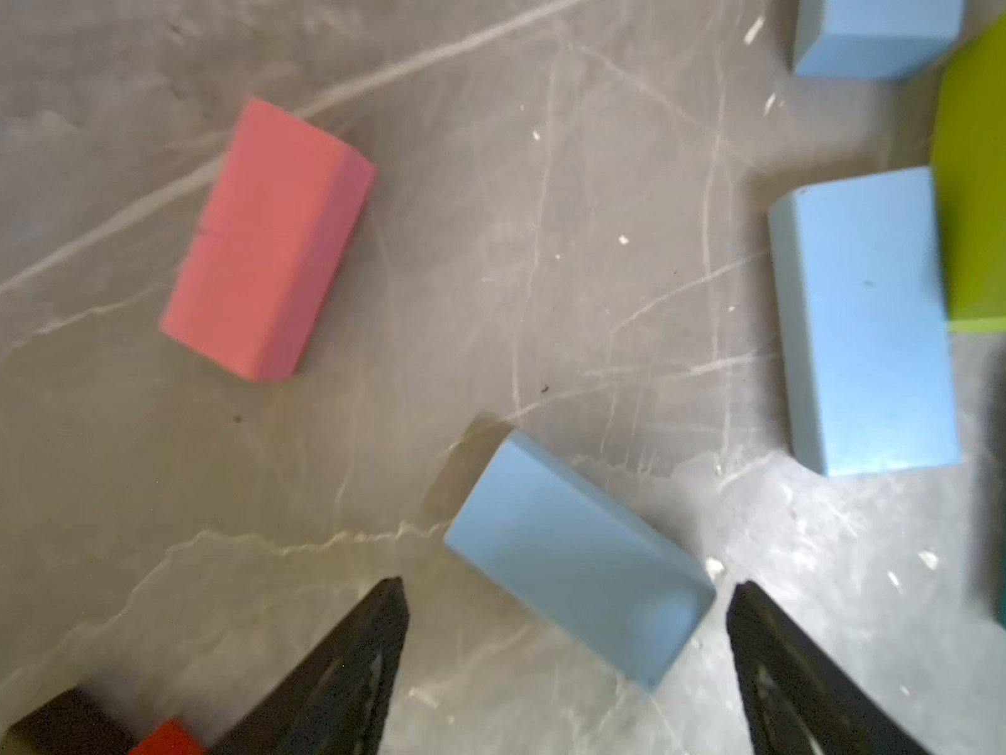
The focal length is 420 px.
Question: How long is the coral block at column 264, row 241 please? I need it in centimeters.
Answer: Maybe 5.7 cm.

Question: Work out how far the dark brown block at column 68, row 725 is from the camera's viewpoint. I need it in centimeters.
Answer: The depth is 12.0 cm.

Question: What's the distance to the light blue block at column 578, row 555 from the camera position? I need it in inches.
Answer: Its depth is about 3.8 in.

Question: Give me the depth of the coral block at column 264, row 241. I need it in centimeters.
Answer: Looks like 10.0 cm.

